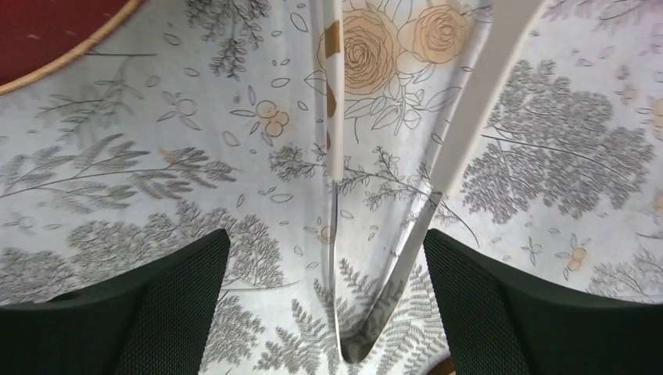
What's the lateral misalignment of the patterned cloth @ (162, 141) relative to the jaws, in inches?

3.1 in to the left

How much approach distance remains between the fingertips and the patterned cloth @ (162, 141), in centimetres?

3.9 cm

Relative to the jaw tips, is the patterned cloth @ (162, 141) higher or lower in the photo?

higher

